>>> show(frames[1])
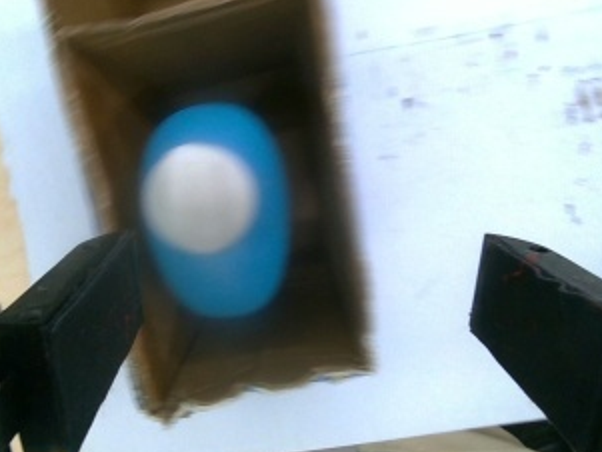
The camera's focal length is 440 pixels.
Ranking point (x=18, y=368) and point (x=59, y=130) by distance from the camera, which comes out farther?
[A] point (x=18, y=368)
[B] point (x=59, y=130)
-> [B]
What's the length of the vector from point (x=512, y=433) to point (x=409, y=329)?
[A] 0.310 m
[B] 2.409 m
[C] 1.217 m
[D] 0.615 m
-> [A]
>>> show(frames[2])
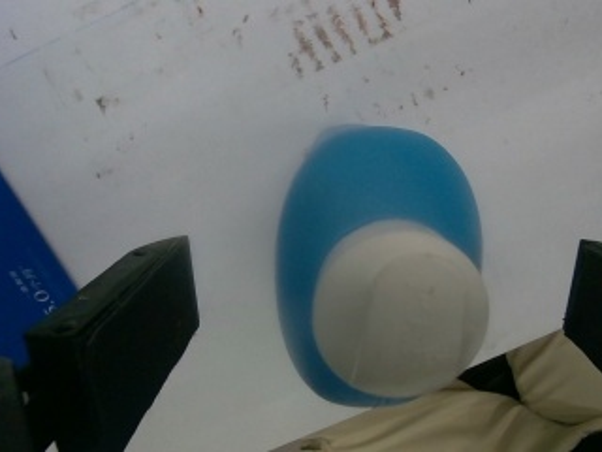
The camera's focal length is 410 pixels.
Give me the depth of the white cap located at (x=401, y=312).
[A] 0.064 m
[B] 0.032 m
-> [A]
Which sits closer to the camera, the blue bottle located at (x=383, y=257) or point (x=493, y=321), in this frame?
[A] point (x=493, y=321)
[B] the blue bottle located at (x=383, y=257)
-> [B]
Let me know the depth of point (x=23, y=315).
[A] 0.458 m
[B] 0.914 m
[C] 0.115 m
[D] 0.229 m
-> [D]
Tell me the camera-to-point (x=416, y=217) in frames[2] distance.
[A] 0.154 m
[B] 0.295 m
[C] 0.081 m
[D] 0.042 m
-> [C]
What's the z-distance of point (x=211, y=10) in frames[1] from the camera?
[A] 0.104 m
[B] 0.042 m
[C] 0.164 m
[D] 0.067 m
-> [C]
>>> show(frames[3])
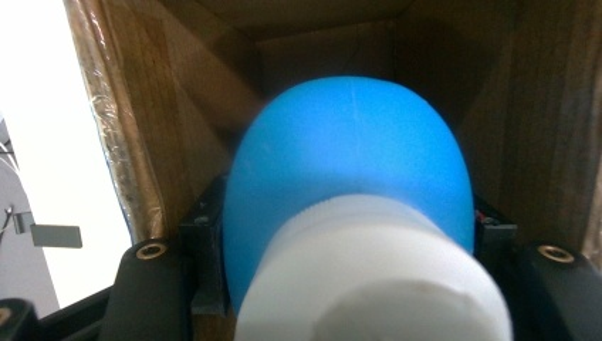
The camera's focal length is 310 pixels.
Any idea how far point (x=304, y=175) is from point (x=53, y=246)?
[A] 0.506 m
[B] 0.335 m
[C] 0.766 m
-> [B]
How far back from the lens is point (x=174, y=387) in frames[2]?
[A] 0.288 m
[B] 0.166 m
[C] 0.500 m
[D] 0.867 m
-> [A]
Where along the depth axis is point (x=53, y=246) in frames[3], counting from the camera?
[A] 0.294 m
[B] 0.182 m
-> [A]
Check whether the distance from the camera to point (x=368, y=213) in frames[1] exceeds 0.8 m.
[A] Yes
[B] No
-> [B]
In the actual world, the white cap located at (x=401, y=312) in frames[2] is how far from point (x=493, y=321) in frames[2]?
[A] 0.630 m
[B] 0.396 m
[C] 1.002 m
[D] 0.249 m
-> [D]
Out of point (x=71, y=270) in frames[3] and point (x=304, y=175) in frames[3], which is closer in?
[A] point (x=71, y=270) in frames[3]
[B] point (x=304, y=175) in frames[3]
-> [B]
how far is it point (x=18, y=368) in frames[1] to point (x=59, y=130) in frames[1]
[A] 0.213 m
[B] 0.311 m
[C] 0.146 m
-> [B]
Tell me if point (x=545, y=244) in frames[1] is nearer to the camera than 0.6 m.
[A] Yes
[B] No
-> [A]
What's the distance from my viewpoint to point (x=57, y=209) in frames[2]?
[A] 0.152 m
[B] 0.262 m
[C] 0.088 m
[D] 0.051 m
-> [B]
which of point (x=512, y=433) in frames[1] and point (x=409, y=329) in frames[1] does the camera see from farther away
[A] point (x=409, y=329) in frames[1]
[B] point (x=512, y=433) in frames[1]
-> [B]
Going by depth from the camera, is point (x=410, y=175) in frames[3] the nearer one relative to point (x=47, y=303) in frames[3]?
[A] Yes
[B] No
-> [A]
